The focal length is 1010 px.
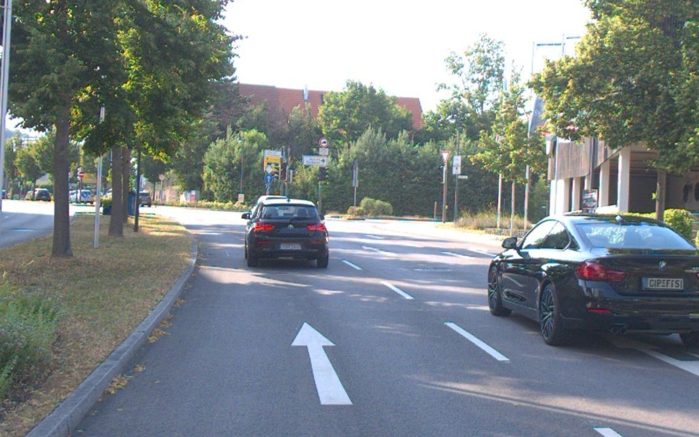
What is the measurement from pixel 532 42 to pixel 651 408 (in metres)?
36.5

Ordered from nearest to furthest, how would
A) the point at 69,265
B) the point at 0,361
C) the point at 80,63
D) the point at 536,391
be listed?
the point at 0,361
the point at 536,391
the point at 80,63
the point at 69,265

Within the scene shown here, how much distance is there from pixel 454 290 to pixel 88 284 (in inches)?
241

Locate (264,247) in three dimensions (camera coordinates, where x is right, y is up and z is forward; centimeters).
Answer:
(-179, -57, 2105)

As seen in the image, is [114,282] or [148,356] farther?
[114,282]

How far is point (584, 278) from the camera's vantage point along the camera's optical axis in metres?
10.1

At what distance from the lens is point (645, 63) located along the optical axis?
76.5 feet

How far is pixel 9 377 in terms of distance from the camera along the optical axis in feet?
23.5

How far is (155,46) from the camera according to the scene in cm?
1794

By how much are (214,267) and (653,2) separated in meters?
11.9

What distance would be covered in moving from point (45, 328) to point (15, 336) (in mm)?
1076

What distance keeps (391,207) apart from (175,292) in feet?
195

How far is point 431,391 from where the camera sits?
8.16m

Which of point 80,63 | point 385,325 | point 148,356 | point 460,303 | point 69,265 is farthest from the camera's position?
point 69,265

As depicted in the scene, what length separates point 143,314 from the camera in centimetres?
1197

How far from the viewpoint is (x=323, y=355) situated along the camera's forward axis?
9.92 m

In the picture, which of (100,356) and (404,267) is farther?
(404,267)

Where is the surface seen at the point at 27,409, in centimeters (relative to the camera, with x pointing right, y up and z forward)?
(-216, -122, 677)

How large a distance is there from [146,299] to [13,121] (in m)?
5.17

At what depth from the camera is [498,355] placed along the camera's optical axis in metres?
10.1

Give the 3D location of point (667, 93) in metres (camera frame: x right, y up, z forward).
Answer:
(7.09, 2.66, 22.43)

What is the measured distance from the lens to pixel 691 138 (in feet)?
69.4

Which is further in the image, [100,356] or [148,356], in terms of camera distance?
[148,356]
